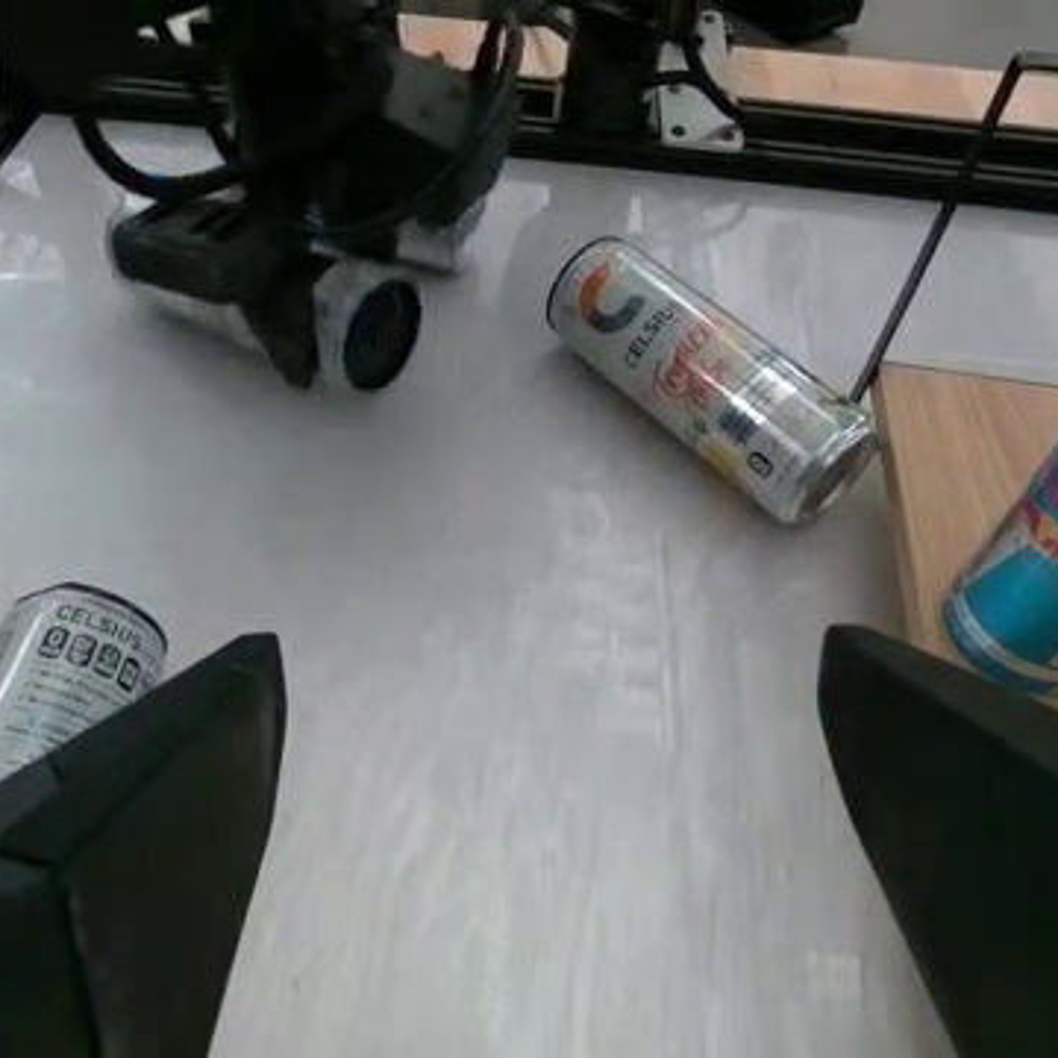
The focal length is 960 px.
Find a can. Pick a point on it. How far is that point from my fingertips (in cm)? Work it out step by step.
Where the fingertips would meet: pixel (552, 684), depth ≈ 10.9 cm
Can: pixel (768, 424), depth ≈ 38.8 cm
Ahead = object depth - fingertip depth = 38.8 - 10.9 = 27.9 cm
Right of the fingertips ≈ 11.5 cm
Down from the fingertips ≈ -5.8 cm
Straight-line distance = √(ahead² + right² + down²) = √(27.9² + 11.5² + (-5.8)²) = 30.7 cm
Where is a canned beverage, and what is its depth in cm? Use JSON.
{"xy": [74, 656], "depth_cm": 30.0}
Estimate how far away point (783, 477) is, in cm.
38.7
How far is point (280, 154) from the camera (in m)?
0.356
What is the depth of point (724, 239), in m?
0.553
